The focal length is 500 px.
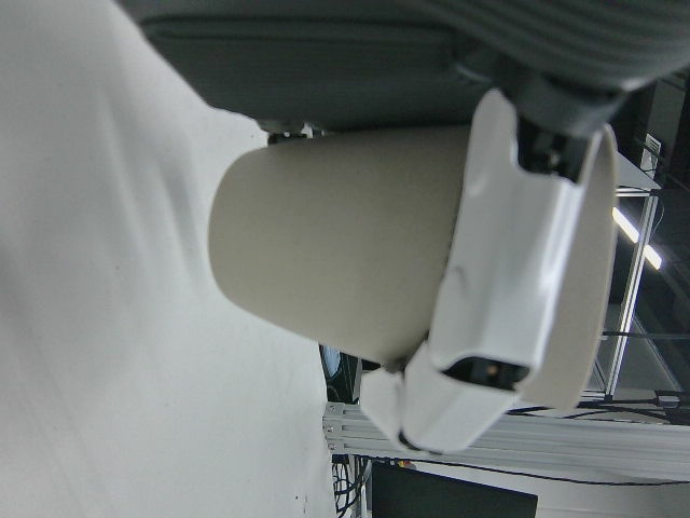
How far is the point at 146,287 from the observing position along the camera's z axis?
0.252m

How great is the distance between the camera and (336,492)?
743 millimetres

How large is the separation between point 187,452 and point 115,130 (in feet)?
0.617

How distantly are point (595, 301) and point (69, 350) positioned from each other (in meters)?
0.193

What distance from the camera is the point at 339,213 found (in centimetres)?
11.4

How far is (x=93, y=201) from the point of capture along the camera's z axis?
21.2 cm

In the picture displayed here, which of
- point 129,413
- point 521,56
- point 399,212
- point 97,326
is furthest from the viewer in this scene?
point 129,413

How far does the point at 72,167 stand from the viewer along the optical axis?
20.0 centimetres

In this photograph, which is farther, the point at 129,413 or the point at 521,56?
the point at 129,413

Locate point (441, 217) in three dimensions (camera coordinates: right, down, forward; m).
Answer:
(0.019, -0.008, 0.102)

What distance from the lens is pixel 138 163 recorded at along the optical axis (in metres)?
0.243

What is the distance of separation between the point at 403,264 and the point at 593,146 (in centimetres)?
4.4

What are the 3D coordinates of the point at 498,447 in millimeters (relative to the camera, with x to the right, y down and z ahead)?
(188, 236, 618)

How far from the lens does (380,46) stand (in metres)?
0.075

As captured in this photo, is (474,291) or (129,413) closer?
(474,291)

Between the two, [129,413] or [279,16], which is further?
[129,413]

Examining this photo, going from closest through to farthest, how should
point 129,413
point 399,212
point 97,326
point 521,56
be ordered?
point 521,56
point 399,212
point 97,326
point 129,413

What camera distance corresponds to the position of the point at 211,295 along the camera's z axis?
0.326 meters

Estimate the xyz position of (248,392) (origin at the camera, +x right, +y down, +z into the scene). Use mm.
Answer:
(-77, 106, 391)

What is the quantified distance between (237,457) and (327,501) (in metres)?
0.372

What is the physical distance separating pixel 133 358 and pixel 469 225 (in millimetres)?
210

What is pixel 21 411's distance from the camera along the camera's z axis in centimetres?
17.6

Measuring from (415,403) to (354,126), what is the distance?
0.201ft
